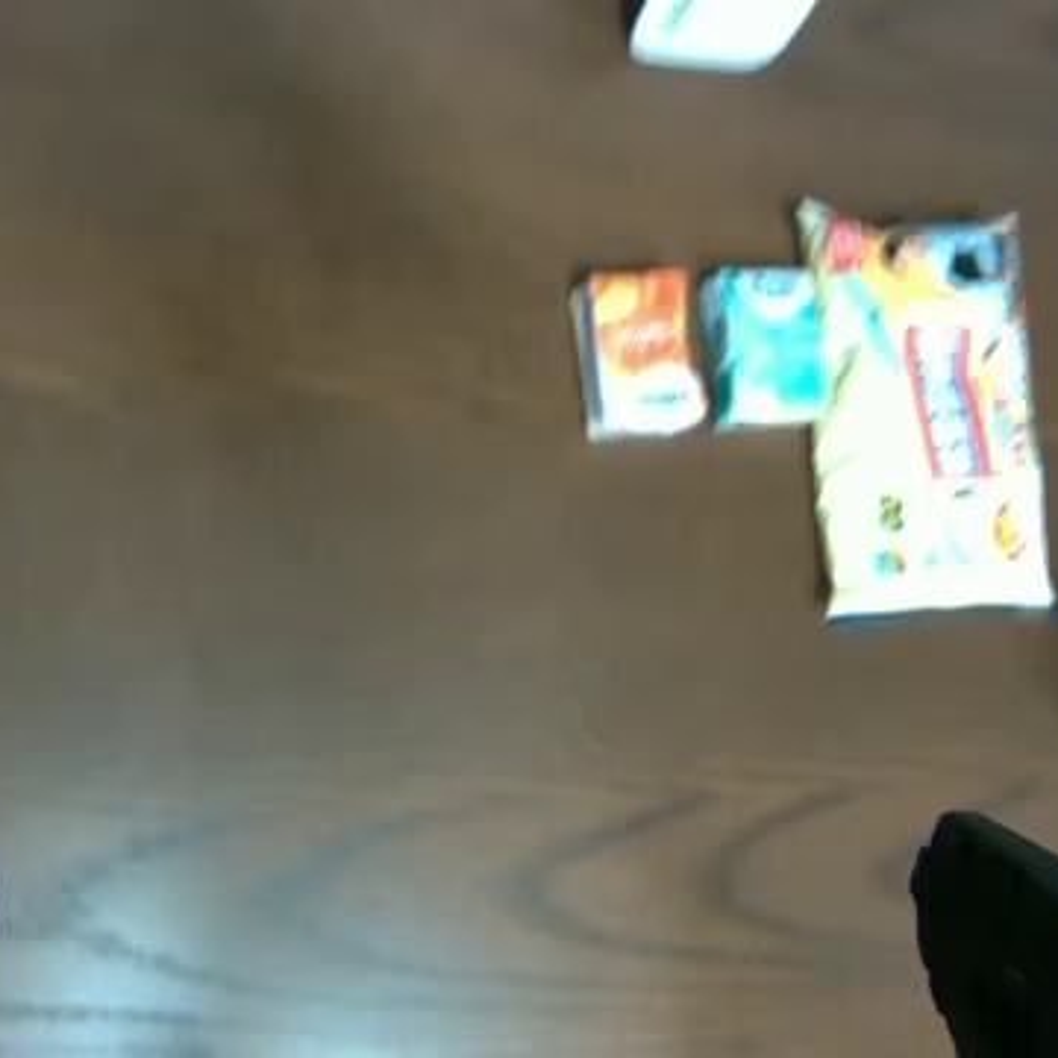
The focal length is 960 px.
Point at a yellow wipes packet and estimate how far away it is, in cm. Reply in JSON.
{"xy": [930, 474], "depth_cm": 46.1}
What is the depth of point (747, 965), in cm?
45.4
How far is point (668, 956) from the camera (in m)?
0.446
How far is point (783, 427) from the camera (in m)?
0.493
